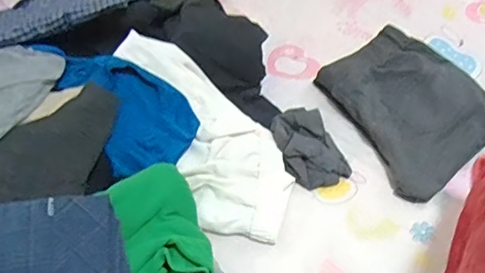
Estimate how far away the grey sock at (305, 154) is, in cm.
79.5
